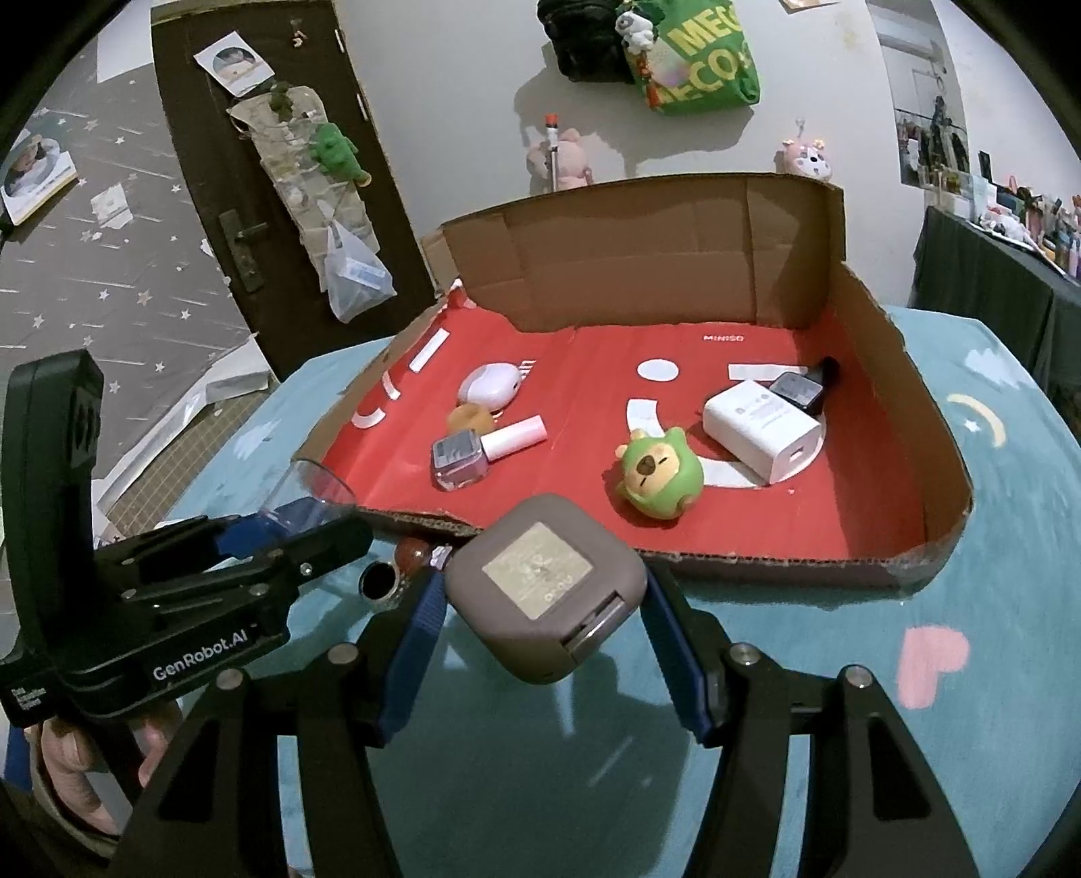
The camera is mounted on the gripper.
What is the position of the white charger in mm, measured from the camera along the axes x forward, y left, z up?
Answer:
(207, -114, 27)
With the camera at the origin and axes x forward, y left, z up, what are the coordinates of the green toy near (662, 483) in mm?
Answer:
(187, -56, -7)
